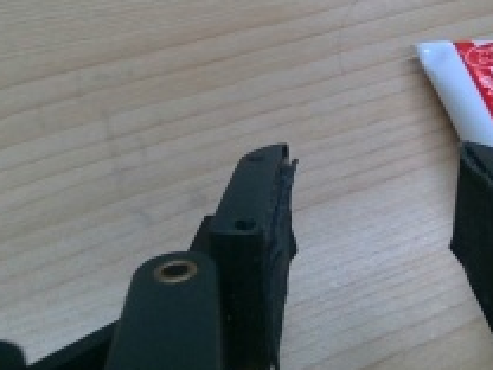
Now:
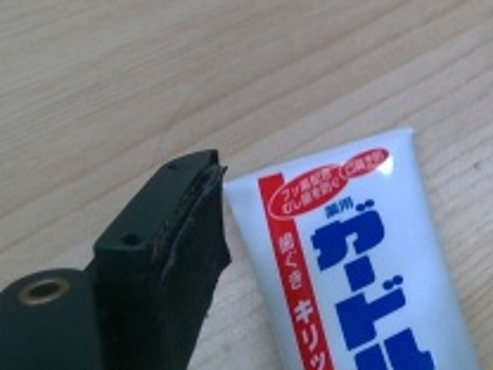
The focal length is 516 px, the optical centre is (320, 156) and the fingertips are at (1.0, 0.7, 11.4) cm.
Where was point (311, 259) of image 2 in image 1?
out of view
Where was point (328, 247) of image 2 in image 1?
out of view
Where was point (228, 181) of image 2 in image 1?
[417, 45]
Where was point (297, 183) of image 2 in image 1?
[487, 47]
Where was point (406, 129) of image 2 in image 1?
out of view
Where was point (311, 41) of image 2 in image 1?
out of view
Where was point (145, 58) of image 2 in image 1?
out of view
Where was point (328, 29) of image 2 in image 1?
out of view
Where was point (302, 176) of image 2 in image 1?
[490, 44]
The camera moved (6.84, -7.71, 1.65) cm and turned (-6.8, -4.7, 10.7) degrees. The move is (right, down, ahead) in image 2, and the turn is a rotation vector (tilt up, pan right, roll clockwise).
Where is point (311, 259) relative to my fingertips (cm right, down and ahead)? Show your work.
Match in image 1: out of view, so can't triangulate
Depth ≈ 13.6 cm
Right of the camera = (x − centre x) × depth / focal length = (311 − 320) × 13.6 / 516 = -0.2 cm
Down from the camera = (y − centre y) × depth / focal length = (259 − 156) × 13.6 / 516 = 2.7 cm
From the fingertips = (right, down, depth) − fingertips = (-0.2, 2.7, 13.6) − (1.0, 0.7, 11.4) = (-1.2, 2.0, 2.2) cm
Between the fingers? no
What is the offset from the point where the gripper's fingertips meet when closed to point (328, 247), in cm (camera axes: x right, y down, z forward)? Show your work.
Match in image 1: out of view, so can't triangulate
Depth ≈ 13.7 cm
Right of the camera = (x − centre x) × depth / focal length = (328 − 320) × 13.7 / 516 = 0.2 cm
Down from the camera = (y − centre y) × depth / focal length = (247 − 156) × 13.7 / 516 = 2.4 cm
From the fingertips = (right, down, depth) − fingertips = (0.2, 2.4, 13.7) − (1.0, 0.7, 11.4) = (-0.8, 1.7, 2.3) cm
Between the fingers? no
